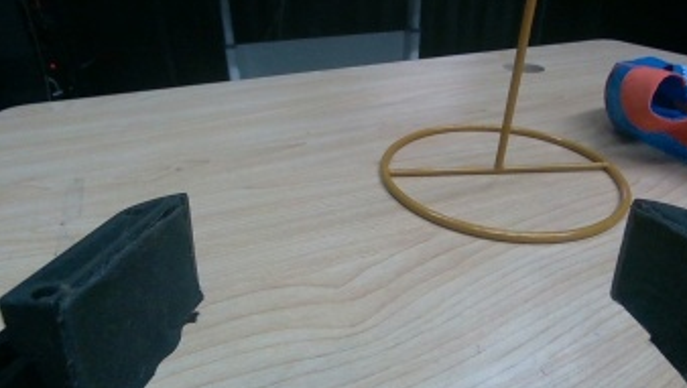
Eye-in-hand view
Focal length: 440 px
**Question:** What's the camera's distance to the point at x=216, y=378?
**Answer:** 16.2 centimetres

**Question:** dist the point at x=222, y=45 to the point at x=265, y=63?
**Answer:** 16.7 centimetres

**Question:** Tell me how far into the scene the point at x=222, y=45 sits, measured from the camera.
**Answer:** 165.5 centimetres

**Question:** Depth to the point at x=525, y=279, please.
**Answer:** 20.3 centimetres

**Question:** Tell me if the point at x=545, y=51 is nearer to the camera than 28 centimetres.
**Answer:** no

